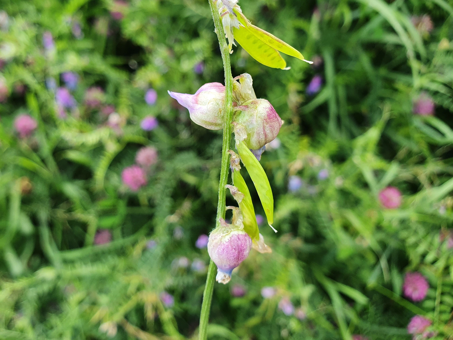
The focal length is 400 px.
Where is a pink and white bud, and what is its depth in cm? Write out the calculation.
Pixel: (229, 245)
Endpoints: (221, 282), (237, 207)
Span in the image = √((237 - 221)² + (282 - 207)²) = 77 px
Real span ≈ 1.5 cm
Distance = focal length × real span / span in the image = 400 × 1.5 / 77 = 7.8 cm
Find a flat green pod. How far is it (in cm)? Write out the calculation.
Pixel: (257, 180)
Endpoints: (241, 141), (275, 231)
Span in the image = √((275 - 241)² + (231 - 141)²) = 96 px
Real span ≈ 1.9 cm
Distance = focal length × real span / span in the image = 400 × 1.9 / 96 = 7.9 cm
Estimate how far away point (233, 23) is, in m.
0.074
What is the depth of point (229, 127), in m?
0.080
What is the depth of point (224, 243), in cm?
8.0
